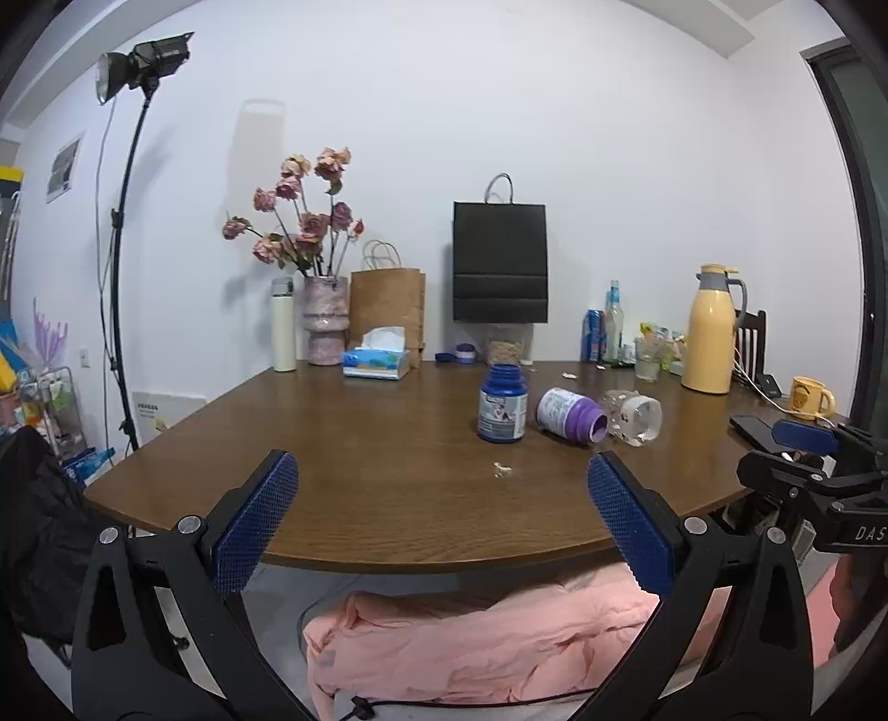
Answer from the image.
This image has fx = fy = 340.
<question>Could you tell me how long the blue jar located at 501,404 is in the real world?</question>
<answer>10 centimetres</answer>
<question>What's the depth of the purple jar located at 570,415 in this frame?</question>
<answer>41 centimetres</answer>
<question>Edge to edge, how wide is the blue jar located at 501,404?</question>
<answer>6 centimetres</answer>
